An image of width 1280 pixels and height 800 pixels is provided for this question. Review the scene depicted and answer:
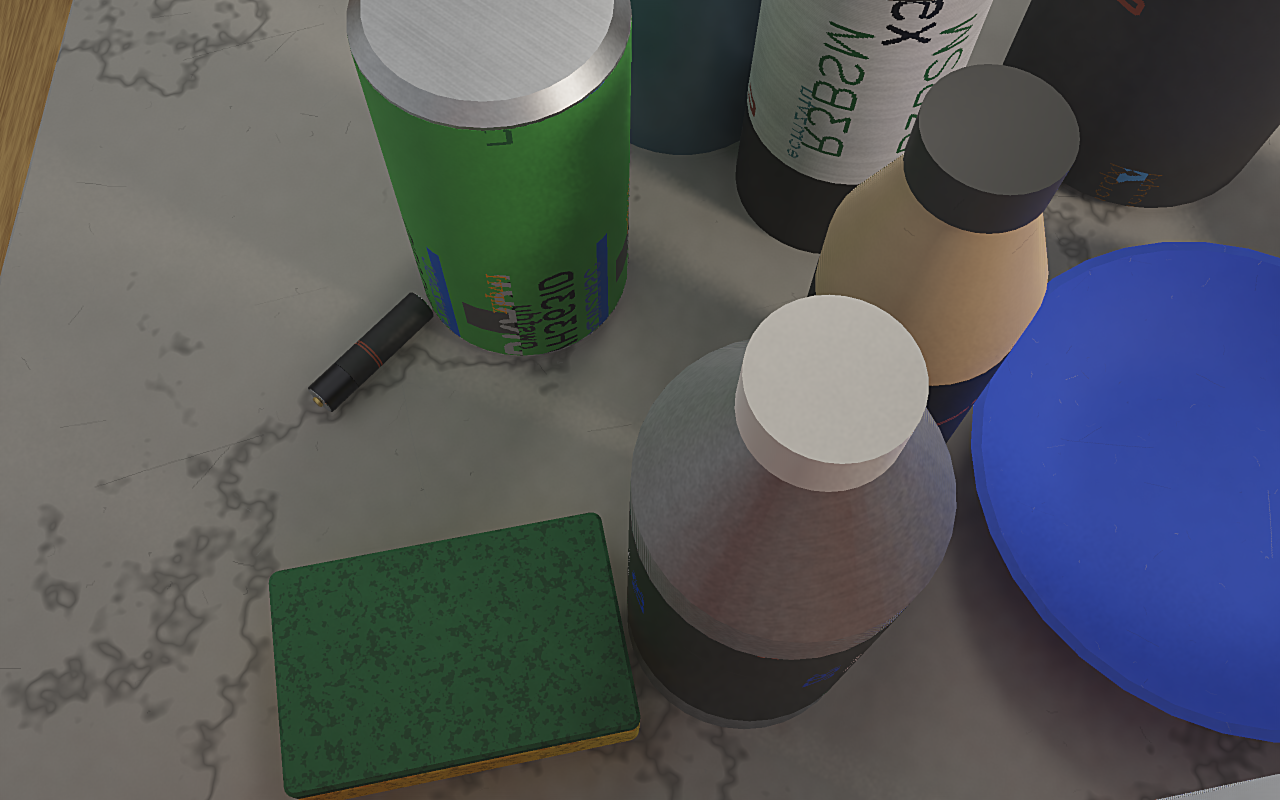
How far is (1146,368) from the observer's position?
1.175ft

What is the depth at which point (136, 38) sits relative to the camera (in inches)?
16.17

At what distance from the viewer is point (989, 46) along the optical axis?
16.37 inches

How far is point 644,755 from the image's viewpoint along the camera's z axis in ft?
1.027

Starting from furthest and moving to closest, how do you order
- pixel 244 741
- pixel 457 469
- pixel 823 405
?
pixel 457 469 → pixel 244 741 → pixel 823 405

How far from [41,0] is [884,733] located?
1.427 meters

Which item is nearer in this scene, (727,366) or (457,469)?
(727,366)

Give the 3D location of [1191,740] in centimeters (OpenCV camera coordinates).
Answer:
(15.2, 9.4, 31.7)

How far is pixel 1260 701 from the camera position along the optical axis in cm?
30.5

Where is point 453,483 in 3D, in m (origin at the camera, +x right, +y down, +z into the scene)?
(-0.056, 0.025, 0.344)

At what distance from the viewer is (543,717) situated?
0.292 m

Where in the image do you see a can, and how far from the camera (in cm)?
(506,157), 26.4 cm

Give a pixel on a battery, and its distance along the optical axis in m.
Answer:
(370,352), 0.350 m

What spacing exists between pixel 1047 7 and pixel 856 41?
0.339ft

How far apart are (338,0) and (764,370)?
0.303m

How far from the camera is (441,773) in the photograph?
29.7 centimetres

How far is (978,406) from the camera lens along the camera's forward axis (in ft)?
1.072

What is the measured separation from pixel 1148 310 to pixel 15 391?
1.151 ft

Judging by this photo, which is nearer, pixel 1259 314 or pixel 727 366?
pixel 727 366
